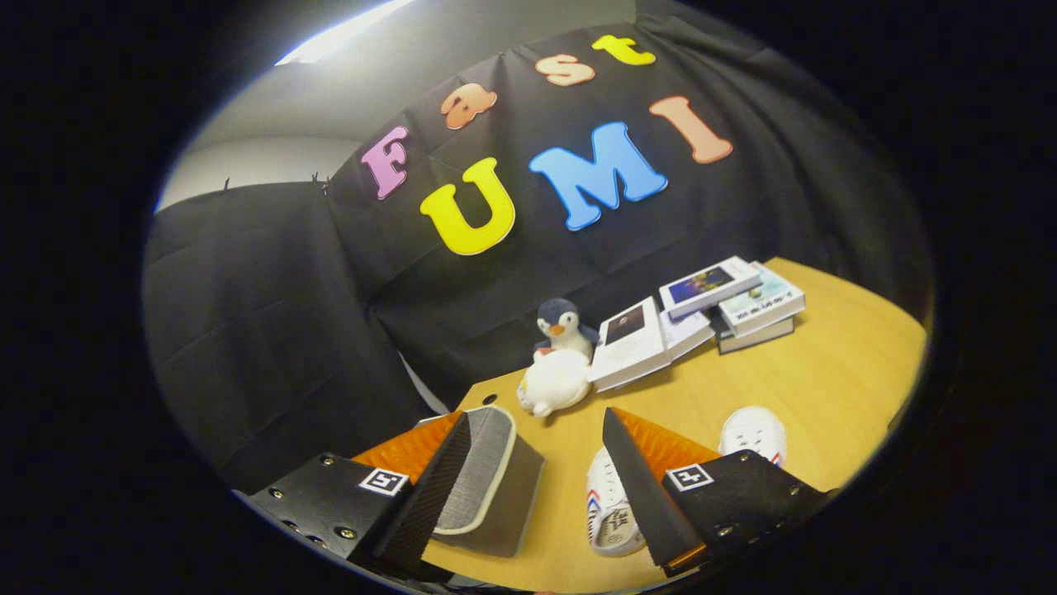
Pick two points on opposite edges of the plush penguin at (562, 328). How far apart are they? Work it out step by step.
True size: about 13.2 cm
Edges: (540, 328), (593, 330)
Size in the image = sqrt((593 - 540)^2 + (330 - 328)^2) = 53 px
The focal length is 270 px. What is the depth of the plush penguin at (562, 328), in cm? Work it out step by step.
Depth = focal length * true size / size in the image = 270 * 13.2 / 53 = 67.2 cm
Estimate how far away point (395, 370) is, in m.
1.019
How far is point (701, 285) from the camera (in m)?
0.567
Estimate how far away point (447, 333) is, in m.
1.024
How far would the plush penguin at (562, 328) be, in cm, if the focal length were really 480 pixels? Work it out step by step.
Depth = focal length * true size / size in the image = 480 * 13.2 / 53 = 119.5 cm
